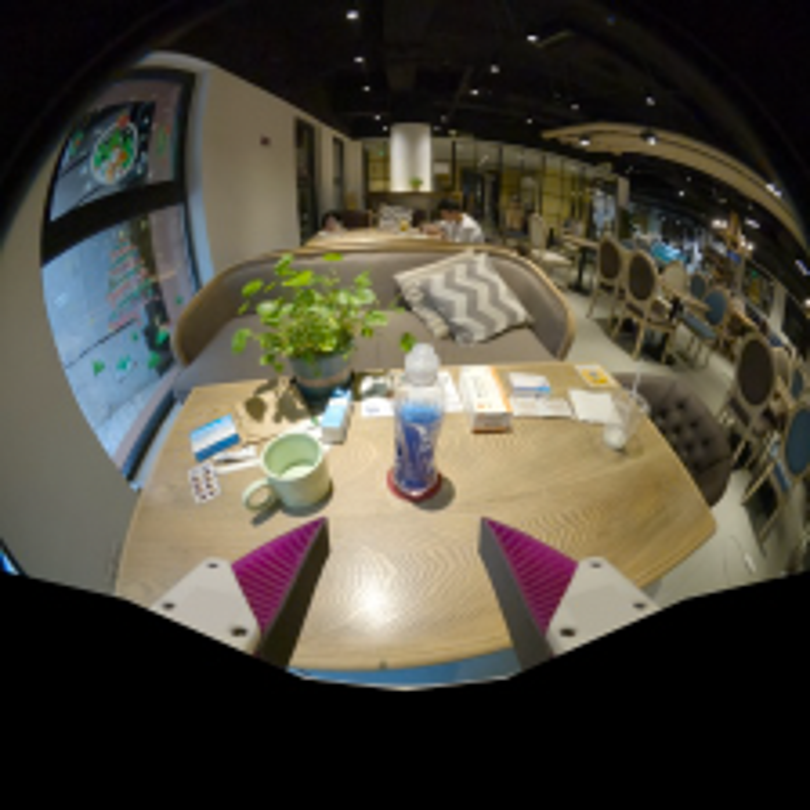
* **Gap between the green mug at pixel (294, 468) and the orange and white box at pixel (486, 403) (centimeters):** 28
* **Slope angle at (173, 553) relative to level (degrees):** 0
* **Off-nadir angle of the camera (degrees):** 50
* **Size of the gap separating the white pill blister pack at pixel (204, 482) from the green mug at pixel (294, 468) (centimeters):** 5
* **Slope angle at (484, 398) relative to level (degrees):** 0
